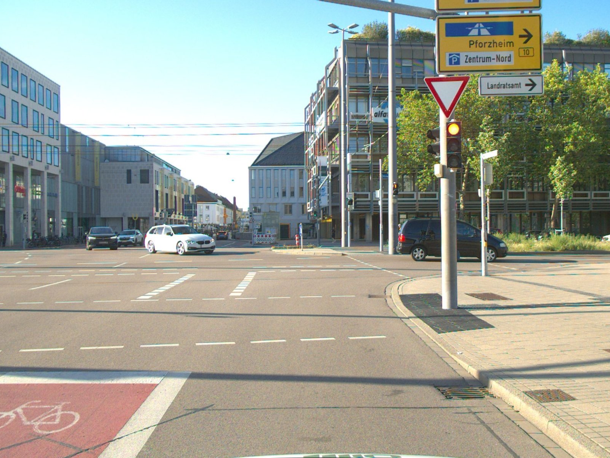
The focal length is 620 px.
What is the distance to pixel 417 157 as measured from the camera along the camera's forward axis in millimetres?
58530

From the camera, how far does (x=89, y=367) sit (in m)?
6.69

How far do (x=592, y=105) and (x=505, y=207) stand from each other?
43.5 feet

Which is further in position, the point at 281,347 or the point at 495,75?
the point at 495,75

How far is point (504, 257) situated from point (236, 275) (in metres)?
13.5

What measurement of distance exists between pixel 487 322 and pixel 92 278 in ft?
42.3

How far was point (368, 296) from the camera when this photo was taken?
13614 mm

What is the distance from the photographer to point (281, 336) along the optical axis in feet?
28.1

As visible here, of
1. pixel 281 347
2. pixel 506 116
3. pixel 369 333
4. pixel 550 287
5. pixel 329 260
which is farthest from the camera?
pixel 506 116

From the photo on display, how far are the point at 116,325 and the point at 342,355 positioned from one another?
3.90 metres

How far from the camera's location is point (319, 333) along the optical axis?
881cm

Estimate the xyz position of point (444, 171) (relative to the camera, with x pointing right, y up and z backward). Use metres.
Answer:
(14.42, 5.67, -63.14)

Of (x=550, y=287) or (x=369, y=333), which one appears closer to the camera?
(x=369, y=333)

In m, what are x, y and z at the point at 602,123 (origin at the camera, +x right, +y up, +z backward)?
(28.93, 9.74, -59.22)

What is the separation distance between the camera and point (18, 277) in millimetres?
18907

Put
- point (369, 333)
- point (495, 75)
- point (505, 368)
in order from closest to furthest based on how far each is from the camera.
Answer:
point (505, 368) → point (369, 333) → point (495, 75)

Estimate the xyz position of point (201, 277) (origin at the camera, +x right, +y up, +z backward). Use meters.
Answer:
(-3.05, -1.37, -18.24)

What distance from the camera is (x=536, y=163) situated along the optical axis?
56.1 meters

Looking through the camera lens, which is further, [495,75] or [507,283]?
[507,283]

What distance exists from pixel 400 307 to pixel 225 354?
5.08 metres

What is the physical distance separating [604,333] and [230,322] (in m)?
5.43

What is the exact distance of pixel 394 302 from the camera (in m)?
12.4

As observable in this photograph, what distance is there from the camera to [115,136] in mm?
36260
